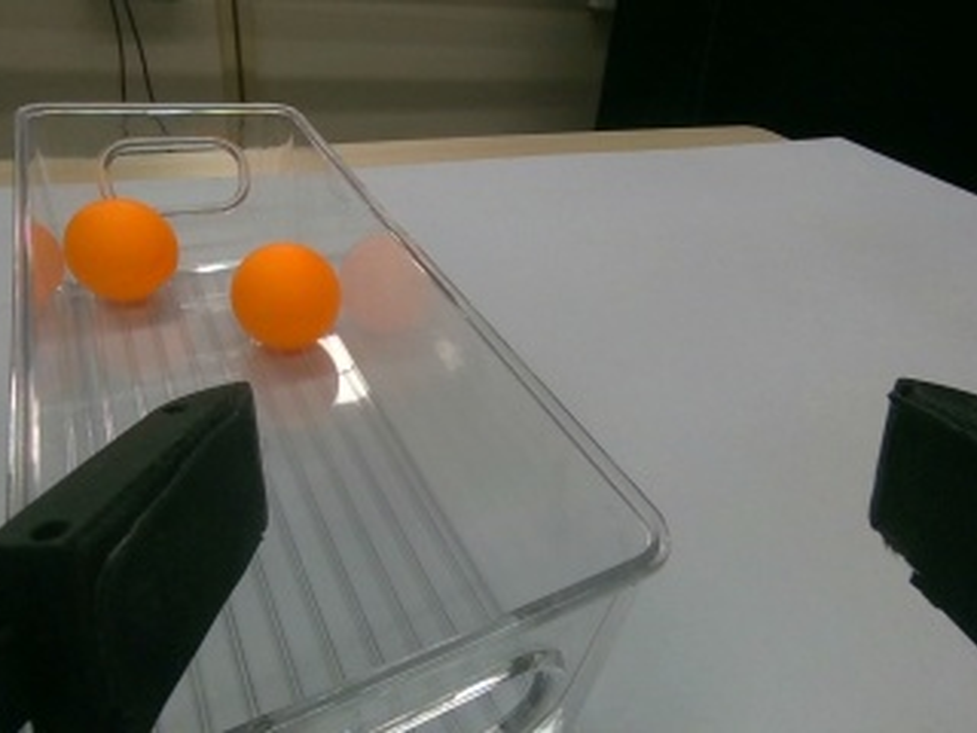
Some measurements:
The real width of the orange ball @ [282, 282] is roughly 3.8 centimetres.
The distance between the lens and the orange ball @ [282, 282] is 23.5 centimetres.
